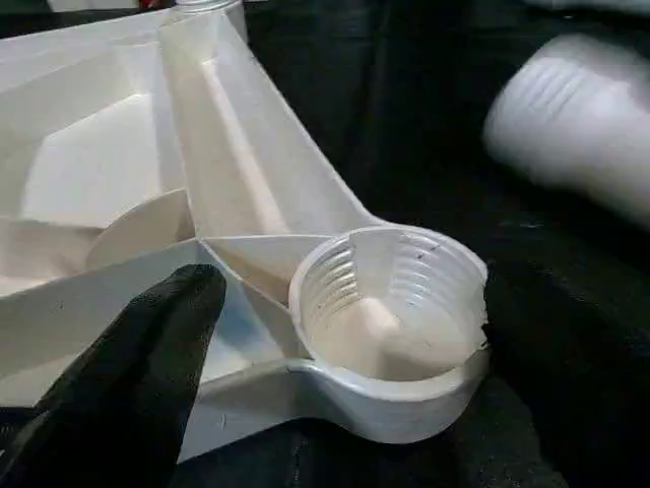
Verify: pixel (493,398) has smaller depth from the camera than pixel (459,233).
Yes.
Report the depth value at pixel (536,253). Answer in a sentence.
I'd estimate 19.5 centimetres.
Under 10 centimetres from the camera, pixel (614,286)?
No.
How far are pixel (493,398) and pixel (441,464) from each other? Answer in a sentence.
That's roughly 3.1 centimetres.
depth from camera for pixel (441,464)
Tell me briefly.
Maybe 13.2 centimetres.
